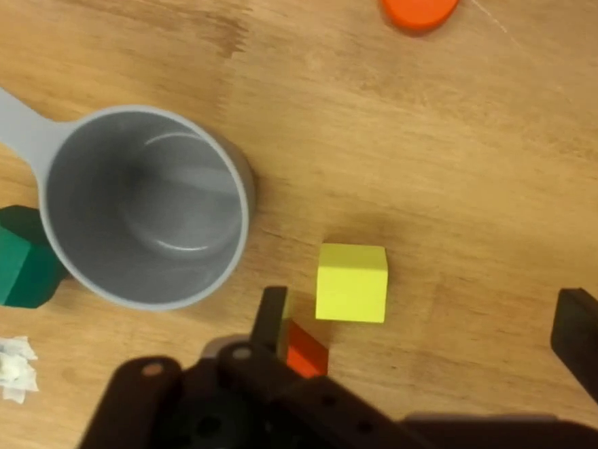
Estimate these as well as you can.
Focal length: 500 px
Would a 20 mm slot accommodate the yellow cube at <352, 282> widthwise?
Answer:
No.
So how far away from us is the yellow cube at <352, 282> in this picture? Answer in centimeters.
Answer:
About 23.9 cm.
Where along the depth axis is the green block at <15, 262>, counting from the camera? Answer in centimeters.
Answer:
That's 23.4 cm.
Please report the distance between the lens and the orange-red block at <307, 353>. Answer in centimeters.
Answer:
About 25.8 cm.
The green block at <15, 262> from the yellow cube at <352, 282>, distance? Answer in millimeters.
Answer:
It's about 159 mm.
